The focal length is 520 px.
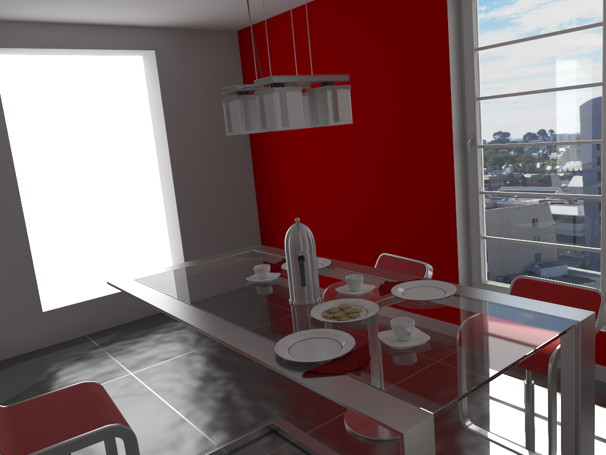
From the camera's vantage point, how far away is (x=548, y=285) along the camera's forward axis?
2.20 m

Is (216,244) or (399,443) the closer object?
(399,443)

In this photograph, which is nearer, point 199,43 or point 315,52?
point 315,52

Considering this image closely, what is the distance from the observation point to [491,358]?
124 cm

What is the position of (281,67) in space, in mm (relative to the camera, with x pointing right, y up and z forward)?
(-198, 1459, 4799)

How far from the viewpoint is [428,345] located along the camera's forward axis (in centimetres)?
135

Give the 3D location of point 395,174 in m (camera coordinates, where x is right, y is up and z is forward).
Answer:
(0.69, 0.40, 3.96)

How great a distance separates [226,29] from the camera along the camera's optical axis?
5140 mm

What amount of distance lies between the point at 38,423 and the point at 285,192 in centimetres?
364

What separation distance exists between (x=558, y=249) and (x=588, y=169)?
0.52 meters

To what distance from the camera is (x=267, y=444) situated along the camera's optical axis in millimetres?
2714

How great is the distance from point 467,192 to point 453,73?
32.0 inches

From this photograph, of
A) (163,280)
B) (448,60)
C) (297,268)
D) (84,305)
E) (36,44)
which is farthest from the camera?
(84,305)

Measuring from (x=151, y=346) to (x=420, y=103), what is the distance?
2.76 metres

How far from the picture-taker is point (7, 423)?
1678mm

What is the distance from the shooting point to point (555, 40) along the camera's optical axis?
299 cm

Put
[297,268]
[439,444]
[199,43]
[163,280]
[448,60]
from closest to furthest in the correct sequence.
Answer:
[297,268] < [163,280] < [439,444] < [448,60] < [199,43]

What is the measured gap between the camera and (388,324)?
1510 millimetres

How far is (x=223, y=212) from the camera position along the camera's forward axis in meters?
5.32

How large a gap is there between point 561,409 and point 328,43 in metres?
3.46

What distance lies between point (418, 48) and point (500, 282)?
5.54 feet

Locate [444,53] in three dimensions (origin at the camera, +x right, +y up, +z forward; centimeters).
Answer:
(92, 114, 343)

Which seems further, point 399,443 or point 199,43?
point 199,43
